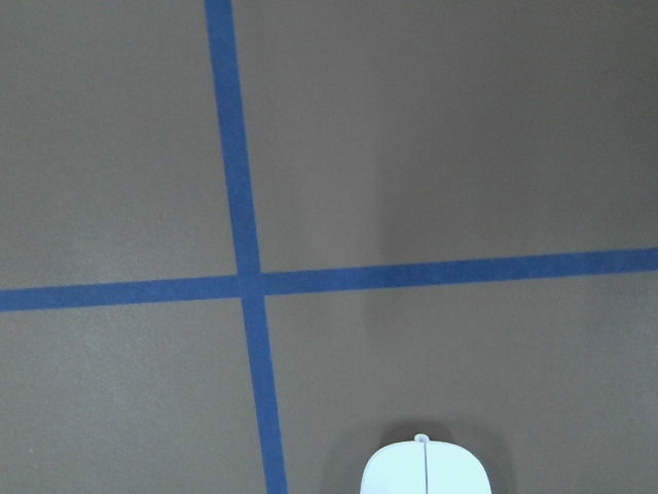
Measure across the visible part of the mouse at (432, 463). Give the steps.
True size ≈ 4.9 cm
Opposite edges: (367, 463), (480, 463)
Apparent size = 480 - 367 = 113 px
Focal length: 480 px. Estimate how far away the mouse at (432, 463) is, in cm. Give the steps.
Depth = focal length * true size / apparent size = 480 * 4.9 / 113 = 20.8 cm
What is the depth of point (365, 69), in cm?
18.1
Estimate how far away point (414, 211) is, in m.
0.195
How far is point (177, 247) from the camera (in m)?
0.203
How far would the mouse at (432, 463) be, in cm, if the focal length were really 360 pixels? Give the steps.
Depth = focal length * true size / apparent size = 360 * 4.9 / 113 = 15.6 cm
